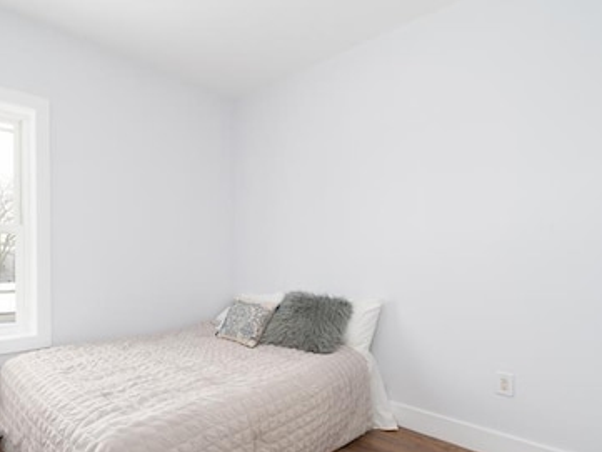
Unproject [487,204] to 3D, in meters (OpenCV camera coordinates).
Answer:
(0.98, -0.10, 2.33)

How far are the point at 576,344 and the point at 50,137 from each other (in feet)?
10.3

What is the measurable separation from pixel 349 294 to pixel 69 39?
256cm

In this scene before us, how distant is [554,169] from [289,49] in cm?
178

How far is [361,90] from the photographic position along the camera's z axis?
2828 millimetres

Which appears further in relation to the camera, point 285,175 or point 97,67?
point 285,175

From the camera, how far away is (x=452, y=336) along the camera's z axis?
93.3 inches

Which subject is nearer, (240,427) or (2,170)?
(240,427)

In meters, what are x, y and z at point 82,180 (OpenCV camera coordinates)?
(-1.51, -0.31, 2.40)

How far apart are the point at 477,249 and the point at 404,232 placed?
421 mm

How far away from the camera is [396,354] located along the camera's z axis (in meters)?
2.54

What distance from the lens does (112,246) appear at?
2541 millimetres

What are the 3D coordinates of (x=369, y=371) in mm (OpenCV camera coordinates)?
(402, 930, 2438)

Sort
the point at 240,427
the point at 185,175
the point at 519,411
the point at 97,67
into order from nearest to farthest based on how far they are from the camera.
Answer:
1. the point at 240,427
2. the point at 519,411
3. the point at 97,67
4. the point at 185,175

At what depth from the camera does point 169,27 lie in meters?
2.44

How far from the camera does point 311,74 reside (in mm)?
3092

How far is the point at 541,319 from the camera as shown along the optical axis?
214 centimetres

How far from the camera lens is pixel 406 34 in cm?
267

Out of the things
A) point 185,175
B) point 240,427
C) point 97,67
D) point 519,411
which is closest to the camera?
point 240,427

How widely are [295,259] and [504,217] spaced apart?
55.1 inches

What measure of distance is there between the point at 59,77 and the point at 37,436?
215cm

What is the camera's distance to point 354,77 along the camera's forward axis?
113 inches
